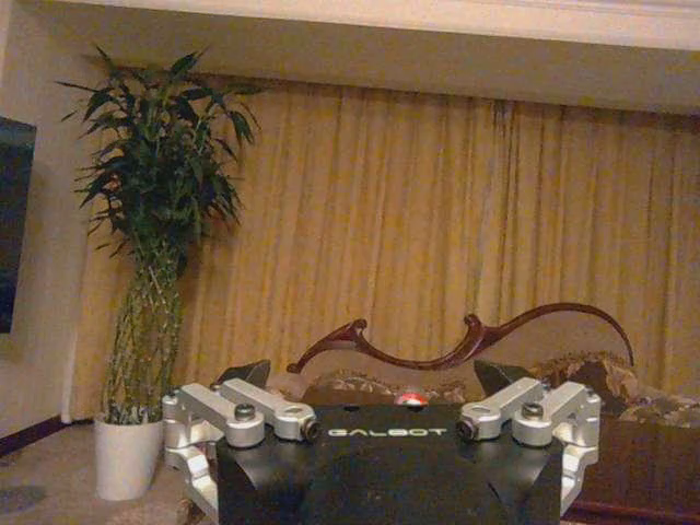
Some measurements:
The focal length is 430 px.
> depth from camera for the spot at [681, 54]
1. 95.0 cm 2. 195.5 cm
2
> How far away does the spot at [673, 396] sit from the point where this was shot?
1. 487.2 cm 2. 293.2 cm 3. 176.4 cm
3
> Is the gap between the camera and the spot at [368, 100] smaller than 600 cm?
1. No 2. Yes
2
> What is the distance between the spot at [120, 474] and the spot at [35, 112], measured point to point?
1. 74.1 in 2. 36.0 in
1
